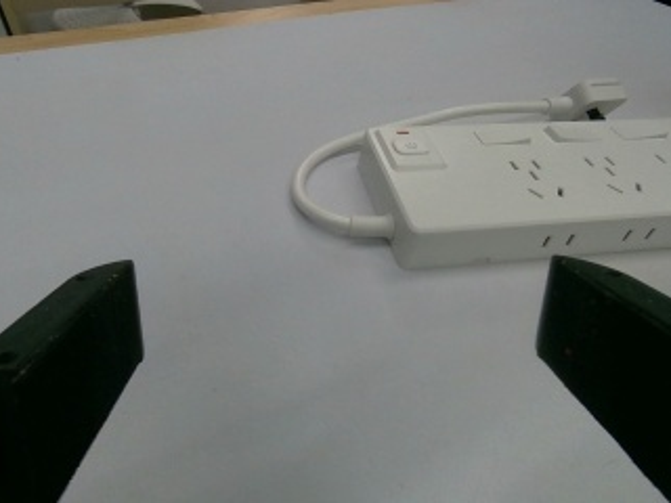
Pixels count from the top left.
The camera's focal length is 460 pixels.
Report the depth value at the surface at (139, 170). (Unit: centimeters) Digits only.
25
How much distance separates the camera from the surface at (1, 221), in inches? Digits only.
8
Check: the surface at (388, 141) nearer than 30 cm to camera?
yes
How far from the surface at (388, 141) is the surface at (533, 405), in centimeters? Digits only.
14
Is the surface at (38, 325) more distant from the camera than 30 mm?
yes
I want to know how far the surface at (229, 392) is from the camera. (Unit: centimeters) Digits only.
17
